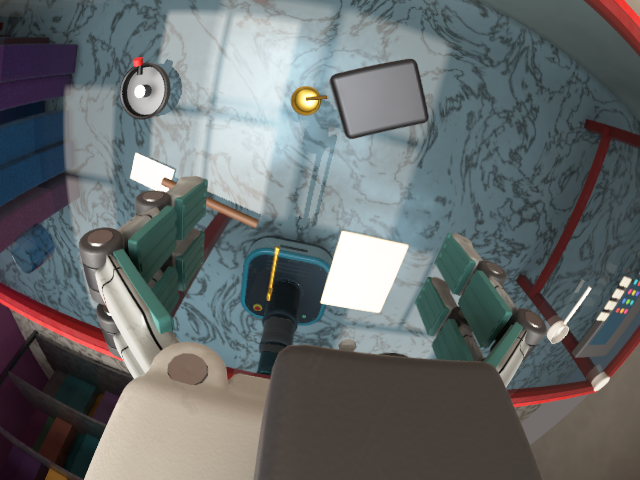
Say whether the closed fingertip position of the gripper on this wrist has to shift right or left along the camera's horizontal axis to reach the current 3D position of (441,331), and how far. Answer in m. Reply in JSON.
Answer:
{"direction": "right", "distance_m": 0.056}

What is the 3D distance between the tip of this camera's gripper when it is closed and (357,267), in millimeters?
422

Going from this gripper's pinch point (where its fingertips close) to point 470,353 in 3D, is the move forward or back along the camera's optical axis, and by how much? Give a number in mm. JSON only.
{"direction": "back", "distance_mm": 41}

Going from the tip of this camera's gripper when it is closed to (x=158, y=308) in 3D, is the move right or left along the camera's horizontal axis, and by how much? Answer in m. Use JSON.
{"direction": "left", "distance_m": 0.038}

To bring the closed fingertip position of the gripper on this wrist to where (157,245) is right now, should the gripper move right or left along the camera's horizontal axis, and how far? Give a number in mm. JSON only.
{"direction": "left", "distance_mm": 57}

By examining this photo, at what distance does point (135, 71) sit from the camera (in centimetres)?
37.7

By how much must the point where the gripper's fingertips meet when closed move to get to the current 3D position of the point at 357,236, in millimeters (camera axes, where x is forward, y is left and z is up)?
(382, -65, 10)

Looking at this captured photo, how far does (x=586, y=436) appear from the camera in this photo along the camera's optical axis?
2550 millimetres

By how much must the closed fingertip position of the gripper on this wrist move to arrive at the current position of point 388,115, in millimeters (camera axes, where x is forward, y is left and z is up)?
(246, -96, 181)

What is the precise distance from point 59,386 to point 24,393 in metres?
0.488

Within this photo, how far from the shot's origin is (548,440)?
127.44 inches

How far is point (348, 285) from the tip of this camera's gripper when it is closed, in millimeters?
446

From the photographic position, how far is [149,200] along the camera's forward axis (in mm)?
100

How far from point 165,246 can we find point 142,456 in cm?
8.2

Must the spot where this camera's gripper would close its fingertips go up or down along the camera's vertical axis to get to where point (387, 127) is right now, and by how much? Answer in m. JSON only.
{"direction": "up", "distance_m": 0.165}

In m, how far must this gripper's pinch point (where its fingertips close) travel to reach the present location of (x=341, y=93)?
0.312

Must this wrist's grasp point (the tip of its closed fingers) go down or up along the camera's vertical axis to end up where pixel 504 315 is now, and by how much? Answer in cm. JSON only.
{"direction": "down", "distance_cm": 2.3}

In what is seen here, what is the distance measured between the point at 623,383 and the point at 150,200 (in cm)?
525.6

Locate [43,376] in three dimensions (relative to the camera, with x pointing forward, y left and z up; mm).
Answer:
(2619, 3862, -1907)

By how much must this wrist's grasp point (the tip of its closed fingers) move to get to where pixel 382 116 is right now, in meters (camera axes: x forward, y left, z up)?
(0.247, -0.087, 0.179)
